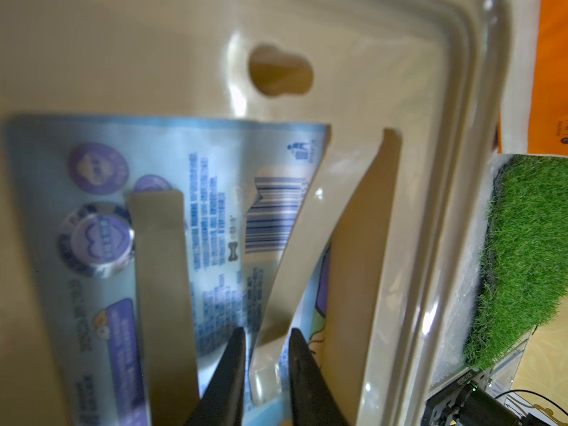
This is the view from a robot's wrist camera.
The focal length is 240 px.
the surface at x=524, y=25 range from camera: 8.2 in
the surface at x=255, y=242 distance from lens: 3.5 in
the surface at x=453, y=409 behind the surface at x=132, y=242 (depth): 13.6 in
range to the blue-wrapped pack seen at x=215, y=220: 3.0 in
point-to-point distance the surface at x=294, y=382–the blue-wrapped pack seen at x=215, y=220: 2.3 in
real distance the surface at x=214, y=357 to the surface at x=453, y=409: 19.5 in
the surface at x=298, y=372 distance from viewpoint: 3.0 in
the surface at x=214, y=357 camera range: 3.5 in
